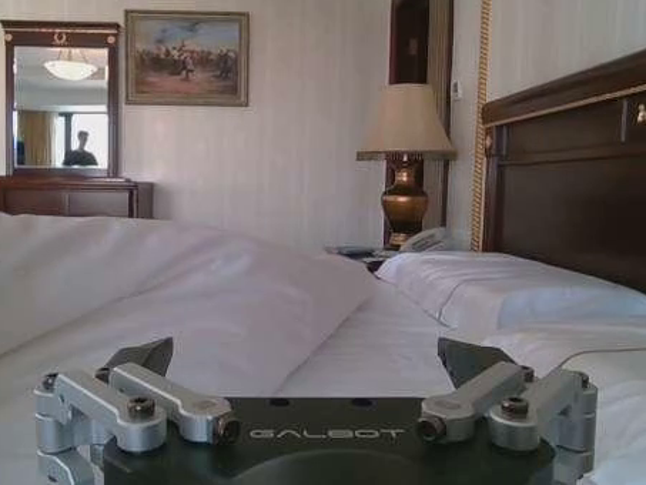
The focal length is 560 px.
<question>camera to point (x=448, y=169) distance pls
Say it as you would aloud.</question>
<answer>Two hundred sixty-one centimetres</answer>
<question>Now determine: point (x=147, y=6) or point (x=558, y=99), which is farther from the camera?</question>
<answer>Point (x=147, y=6)</answer>
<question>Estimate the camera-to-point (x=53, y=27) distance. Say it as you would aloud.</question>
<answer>Three hundred thirty-six centimetres</answer>
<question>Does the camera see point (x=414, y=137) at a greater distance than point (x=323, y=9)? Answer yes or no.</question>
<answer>No</answer>
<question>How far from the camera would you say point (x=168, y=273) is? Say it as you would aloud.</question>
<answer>Sixty-eight centimetres</answer>
